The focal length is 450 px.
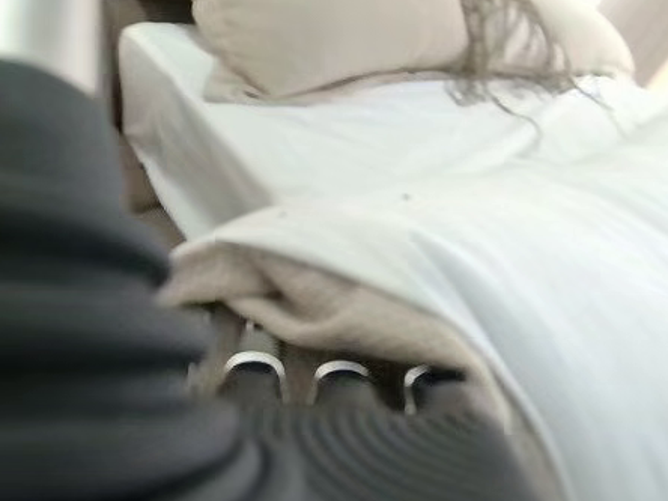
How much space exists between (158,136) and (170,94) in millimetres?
72

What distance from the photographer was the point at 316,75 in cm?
66.3

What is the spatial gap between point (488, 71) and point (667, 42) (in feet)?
7.476

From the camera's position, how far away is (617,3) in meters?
2.544

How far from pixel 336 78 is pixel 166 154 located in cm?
28.9

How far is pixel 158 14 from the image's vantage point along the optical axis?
2.287 ft

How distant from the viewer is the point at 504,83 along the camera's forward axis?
3.321ft

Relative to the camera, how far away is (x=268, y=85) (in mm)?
625

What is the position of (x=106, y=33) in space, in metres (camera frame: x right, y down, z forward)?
(-0.367, -0.352, 0.669)

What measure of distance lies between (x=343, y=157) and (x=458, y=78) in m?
0.462

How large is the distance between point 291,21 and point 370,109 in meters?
0.176

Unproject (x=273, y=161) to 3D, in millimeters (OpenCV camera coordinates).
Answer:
(-74, -111, 545)

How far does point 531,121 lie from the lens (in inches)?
35.79

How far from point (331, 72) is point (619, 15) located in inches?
104.45

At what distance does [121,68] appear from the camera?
2.263 feet

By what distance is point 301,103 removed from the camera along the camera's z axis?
64.6cm

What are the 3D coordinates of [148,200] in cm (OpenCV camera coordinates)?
(-28.0, -7.6, 65.0)

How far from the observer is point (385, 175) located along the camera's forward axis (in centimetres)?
58.8
